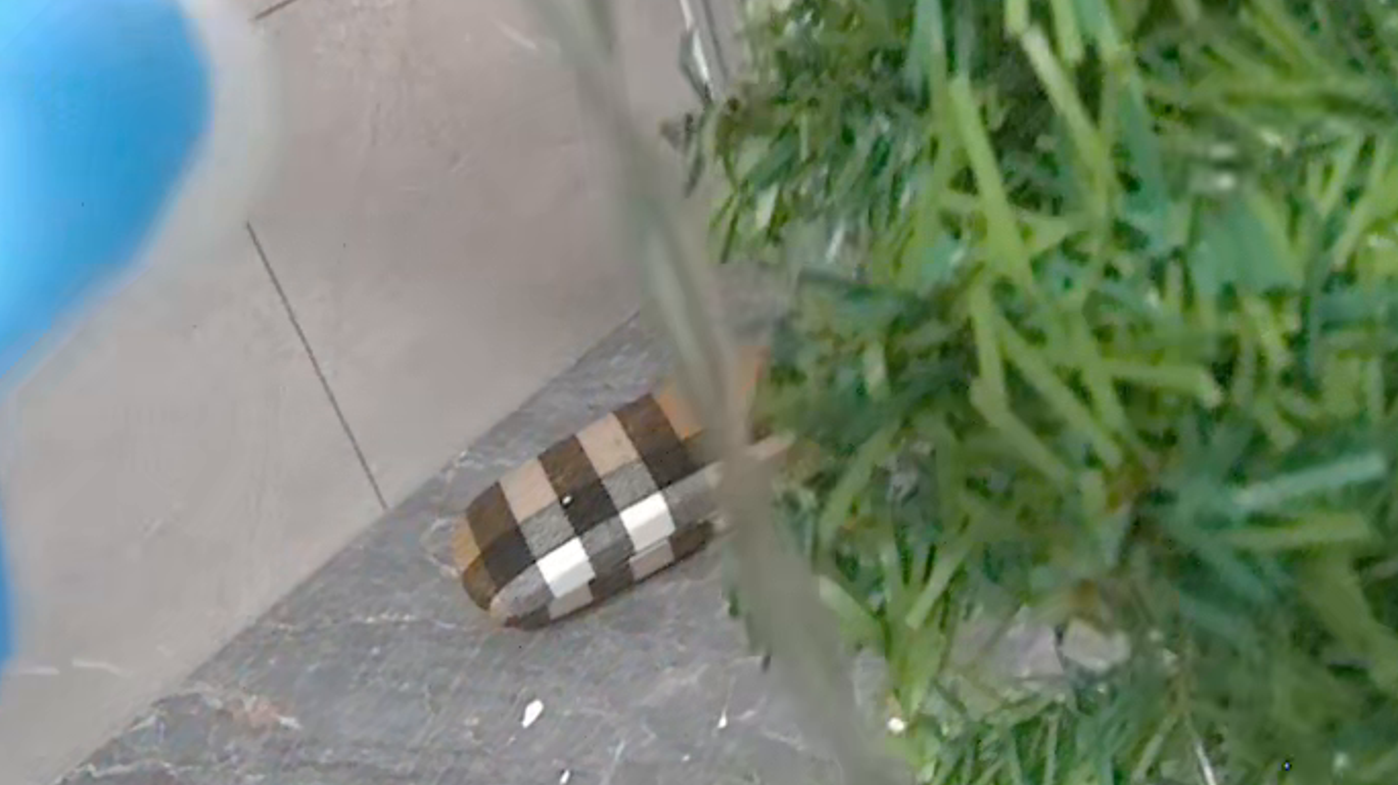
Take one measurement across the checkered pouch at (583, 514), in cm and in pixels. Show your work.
Real size: about 6.0 cm
Endpoints: (549, 446), (623, 594)
Size in the image = sqrt((623 - 549)^2 + (594 - 446)^2) = 165 px
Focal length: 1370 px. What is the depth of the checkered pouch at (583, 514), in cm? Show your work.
Depth = focal length * real size / size in the image = 1370 * 6.0 / 165 = 49.8 cm
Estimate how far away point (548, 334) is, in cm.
71.6
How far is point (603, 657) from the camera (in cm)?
47.5
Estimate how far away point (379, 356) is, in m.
0.645
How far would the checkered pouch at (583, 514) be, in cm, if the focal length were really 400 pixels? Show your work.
Depth = focal length * real size / size in the image = 400 * 6.0 / 165 = 14.5 cm
